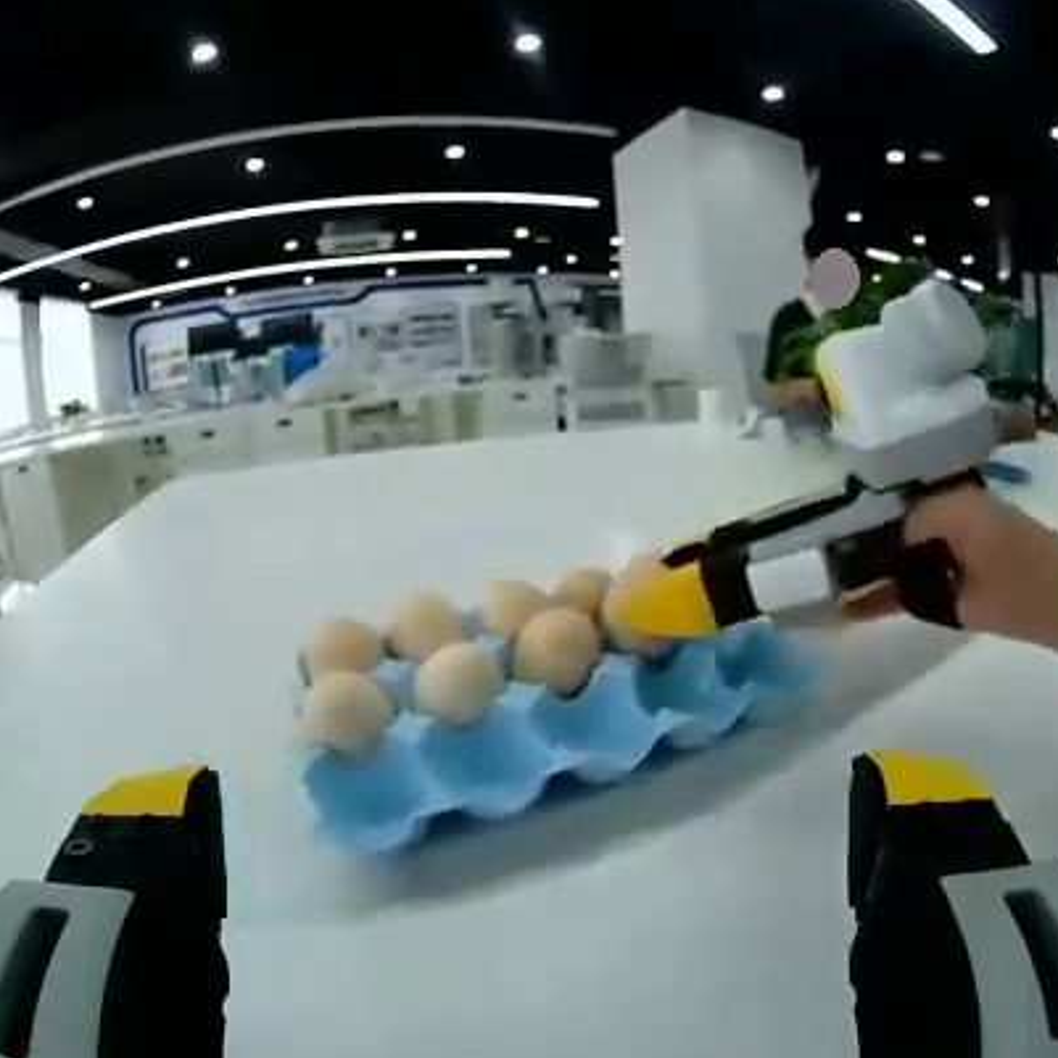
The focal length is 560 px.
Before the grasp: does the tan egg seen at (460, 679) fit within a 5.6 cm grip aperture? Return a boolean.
True

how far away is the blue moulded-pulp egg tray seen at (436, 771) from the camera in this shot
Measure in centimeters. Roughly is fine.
20 cm.

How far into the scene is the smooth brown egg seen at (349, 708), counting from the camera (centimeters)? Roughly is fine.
21 cm.

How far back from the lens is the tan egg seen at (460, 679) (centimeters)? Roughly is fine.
23 cm.

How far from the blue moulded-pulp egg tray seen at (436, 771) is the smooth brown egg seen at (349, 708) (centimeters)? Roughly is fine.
4 cm.

